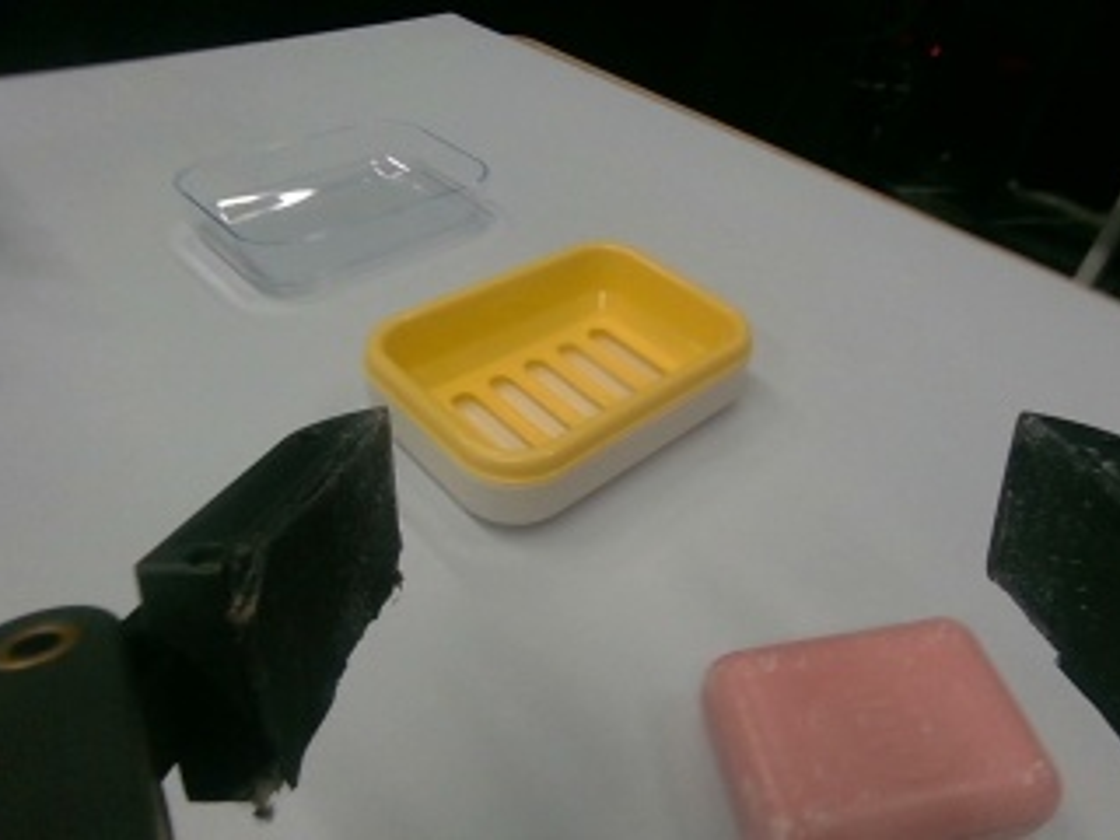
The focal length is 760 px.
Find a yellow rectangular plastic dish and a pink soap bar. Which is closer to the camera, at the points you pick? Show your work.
Yellow rectangular plastic dish: pixel (554, 369), depth ≈ 30.0 cm
Pink soap bar: pixel (873, 740), depth ≈ 18.1 cm
Depths: 18.1 < 30.0
Answer: pink soap bar
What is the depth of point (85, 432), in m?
0.270
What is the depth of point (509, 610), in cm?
23.3
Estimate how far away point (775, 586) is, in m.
0.249
